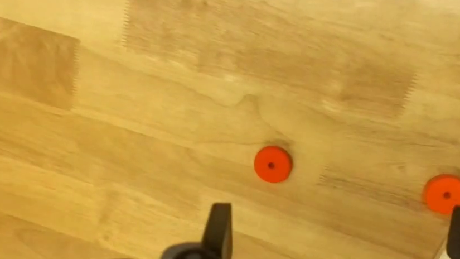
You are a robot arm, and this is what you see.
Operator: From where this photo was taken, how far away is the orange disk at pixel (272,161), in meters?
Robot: 0.39 meters
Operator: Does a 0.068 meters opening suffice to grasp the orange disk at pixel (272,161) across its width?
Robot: Yep
